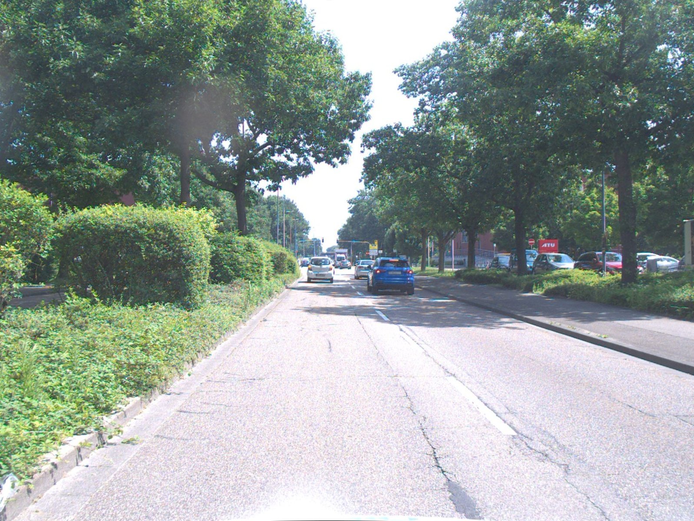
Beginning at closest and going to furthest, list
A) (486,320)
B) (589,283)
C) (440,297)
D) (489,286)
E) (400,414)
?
(400,414) < (486,320) < (589,283) < (440,297) < (489,286)

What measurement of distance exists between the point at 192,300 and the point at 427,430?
746 cm

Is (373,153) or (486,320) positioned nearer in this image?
(486,320)

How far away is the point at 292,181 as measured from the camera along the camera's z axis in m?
39.1

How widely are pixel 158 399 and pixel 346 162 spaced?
28644mm

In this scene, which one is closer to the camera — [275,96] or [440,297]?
[275,96]

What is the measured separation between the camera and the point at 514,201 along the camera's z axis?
31574 millimetres

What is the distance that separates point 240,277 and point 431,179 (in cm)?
1722

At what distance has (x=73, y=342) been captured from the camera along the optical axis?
762cm

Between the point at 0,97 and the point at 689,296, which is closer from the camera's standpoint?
the point at 689,296

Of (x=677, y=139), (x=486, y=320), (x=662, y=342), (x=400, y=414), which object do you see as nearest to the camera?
(x=400, y=414)

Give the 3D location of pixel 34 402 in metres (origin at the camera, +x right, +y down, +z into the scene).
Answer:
(-2.47, 1.07, 5.46)

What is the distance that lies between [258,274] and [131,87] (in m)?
10.5

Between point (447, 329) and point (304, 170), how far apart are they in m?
23.4

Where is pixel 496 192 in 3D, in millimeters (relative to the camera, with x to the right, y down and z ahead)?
(6604, -2882, 31133)

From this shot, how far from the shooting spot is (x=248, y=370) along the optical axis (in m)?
9.50

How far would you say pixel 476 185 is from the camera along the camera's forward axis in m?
32.1

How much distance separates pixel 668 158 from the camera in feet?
70.2

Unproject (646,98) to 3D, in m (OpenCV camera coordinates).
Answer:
(8.15, -4.20, 19.26)

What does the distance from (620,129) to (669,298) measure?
622cm

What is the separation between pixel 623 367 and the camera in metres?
10.4

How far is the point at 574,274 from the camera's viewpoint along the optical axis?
28537mm

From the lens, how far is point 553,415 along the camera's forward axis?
7.13 metres
